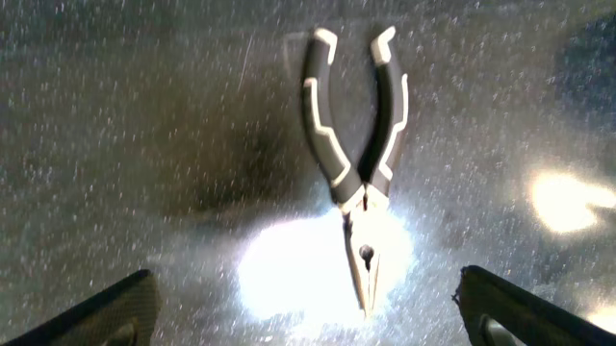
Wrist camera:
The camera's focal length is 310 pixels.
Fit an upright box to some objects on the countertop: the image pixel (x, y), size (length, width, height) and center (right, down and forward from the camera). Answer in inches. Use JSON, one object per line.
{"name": "black needle-nose pliers", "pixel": [362, 204], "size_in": [6.5, 2.4, 0.6], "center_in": [1.1, 0.1, 7.0]}

